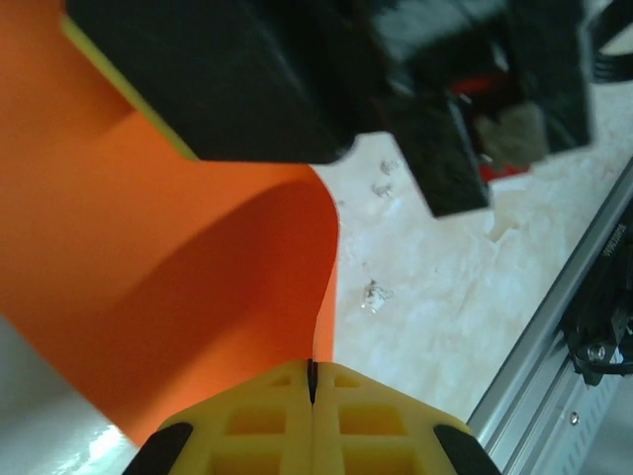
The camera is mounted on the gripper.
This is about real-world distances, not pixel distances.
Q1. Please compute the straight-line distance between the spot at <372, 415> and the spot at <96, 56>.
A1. About 8.6 cm, straight-line.

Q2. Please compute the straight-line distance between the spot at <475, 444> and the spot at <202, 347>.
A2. Around 9.3 cm, point to point.

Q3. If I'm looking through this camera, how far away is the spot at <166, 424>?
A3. It's about 6.4 cm away.

